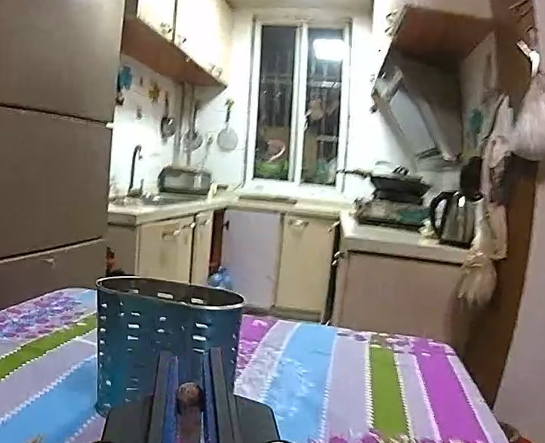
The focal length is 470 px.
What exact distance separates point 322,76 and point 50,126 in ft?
9.439

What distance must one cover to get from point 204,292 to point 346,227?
1572 mm

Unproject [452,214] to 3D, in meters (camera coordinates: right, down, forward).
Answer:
(0.704, -0.031, 1.716)

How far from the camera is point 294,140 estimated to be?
366.0 cm

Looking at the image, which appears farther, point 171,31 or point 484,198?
point 171,31

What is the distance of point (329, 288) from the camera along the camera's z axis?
114.90 inches

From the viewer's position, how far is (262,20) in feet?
11.621

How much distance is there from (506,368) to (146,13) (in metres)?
2.059

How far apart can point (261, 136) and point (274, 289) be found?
4.101 feet

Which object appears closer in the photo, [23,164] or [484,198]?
[23,164]

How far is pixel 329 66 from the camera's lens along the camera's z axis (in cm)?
357.2

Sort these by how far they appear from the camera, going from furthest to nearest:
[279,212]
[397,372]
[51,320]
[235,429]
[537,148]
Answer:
[279,212]
[537,148]
[51,320]
[397,372]
[235,429]

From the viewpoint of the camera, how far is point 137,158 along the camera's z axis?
2812mm

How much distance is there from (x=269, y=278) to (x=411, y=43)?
1.828m

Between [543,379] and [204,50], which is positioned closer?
[543,379]

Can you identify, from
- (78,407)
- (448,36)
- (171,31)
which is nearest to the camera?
(78,407)

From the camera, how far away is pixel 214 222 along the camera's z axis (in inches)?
119.48

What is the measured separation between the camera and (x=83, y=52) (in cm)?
112.7

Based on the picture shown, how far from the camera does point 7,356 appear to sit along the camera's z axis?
1.701 feet

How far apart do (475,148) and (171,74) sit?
2.118m

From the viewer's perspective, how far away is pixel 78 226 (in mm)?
1198

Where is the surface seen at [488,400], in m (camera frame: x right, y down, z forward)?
(0.757, 0.581, 1.374)

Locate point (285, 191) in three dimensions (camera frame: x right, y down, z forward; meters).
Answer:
(0.105, -0.233, 3.621)
